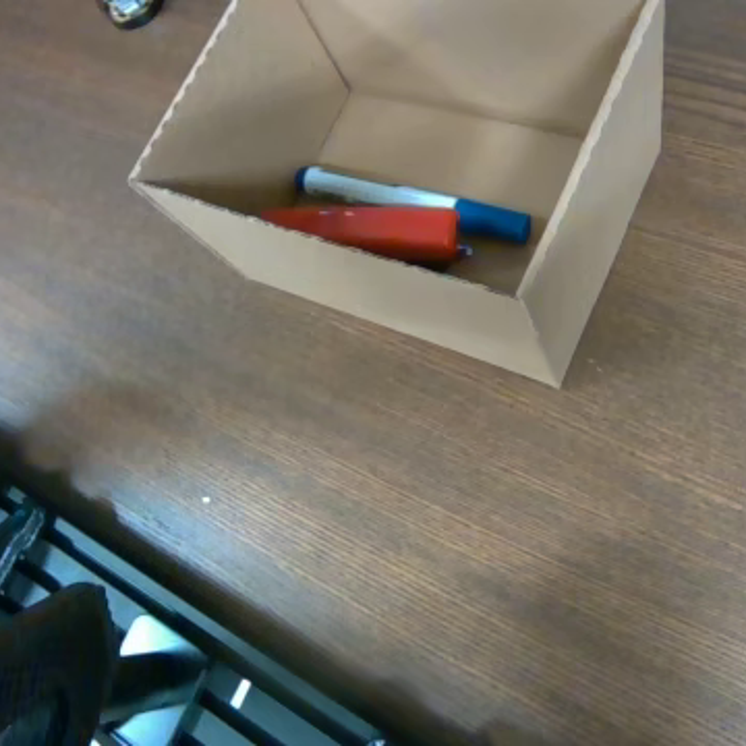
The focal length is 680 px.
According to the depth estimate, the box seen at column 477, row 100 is 363 mm from the camera.
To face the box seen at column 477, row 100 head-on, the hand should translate 20 mm to the right and 54 mm up.
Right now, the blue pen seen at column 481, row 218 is 268 mm from the gripper tips.
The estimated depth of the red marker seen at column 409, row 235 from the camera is 326 mm.
